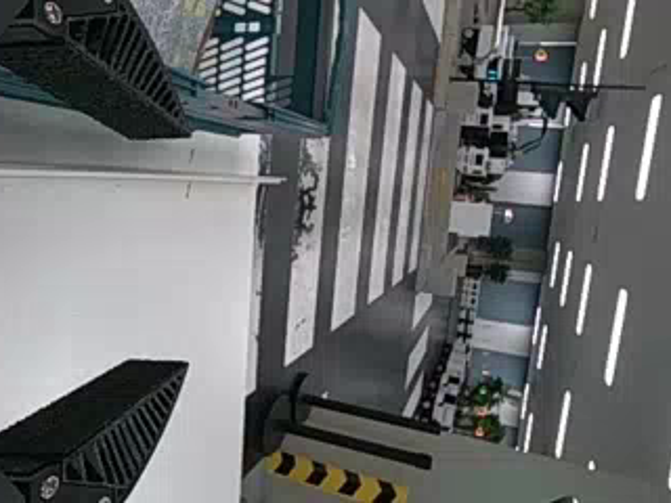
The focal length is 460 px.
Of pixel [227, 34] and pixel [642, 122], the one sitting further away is pixel [642, 122].
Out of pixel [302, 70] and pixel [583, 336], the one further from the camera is pixel [583, 336].
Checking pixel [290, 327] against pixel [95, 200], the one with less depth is pixel [95, 200].
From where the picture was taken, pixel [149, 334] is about 17.9 in away.
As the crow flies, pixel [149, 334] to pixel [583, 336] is 328.2 in.
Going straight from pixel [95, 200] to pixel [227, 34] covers 7.7 in.
